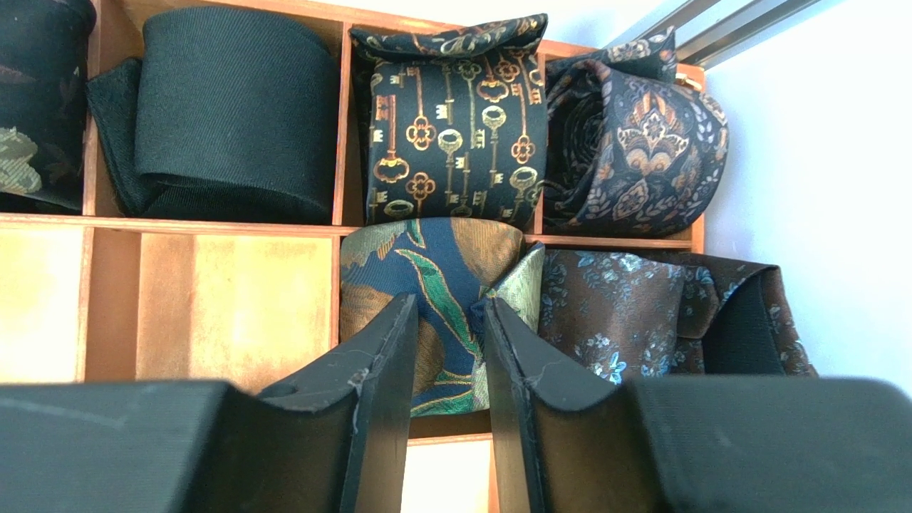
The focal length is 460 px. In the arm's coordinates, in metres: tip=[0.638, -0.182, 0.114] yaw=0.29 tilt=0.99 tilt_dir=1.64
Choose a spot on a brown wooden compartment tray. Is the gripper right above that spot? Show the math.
Brown wooden compartment tray: at (144, 298)
Where the gripper would land: (447, 307)
Gap right in the picture ≈ -0.114 m
Gap up in the picture ≈ 0.004 m
Picture right, in the arm's axes = (cos(yaw), sin(yaw)) = (cos(0.29), sin(0.29)) = (0.958, 0.286)
Picture up, in the arm's axes = (-sin(yaw), cos(yaw)) = (-0.286, 0.958)
Move = gap right * picture right + gap up * picture up = -0.114 * (0.958, 0.286) + 0.004 * (-0.286, 0.958) = (-0.110, -0.029) m
Goal = tip + move = (0.638, -0.182) + (-0.110, -0.029) = (0.528, -0.211) m
Length of the move = sqrt((-0.110)^2 + (-0.029)^2) = 0.114 m
Lined up (within 0.02 m)? 0.114 >= 0.02, so no
